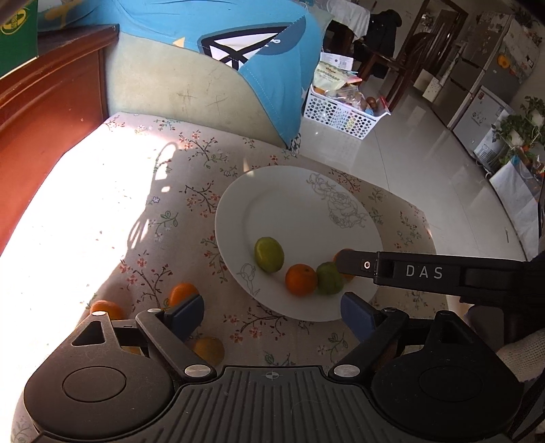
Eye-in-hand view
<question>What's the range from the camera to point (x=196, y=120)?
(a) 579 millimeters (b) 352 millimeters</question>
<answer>(b) 352 millimeters</answer>
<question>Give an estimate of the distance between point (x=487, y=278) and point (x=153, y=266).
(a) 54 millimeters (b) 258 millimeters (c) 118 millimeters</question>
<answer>(b) 258 millimeters</answer>
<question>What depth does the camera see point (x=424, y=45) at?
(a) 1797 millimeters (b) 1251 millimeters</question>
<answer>(b) 1251 millimeters</answer>
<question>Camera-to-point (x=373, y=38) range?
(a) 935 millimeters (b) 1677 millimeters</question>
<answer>(b) 1677 millimeters</answer>
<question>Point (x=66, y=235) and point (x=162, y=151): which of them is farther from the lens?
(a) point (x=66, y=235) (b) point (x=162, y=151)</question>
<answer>(b) point (x=162, y=151)</answer>
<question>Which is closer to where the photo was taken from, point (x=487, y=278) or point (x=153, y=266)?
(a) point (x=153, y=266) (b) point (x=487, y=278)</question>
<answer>(b) point (x=487, y=278)</answer>
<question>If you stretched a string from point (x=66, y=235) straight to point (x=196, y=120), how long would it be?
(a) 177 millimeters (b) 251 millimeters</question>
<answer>(b) 251 millimeters</answer>
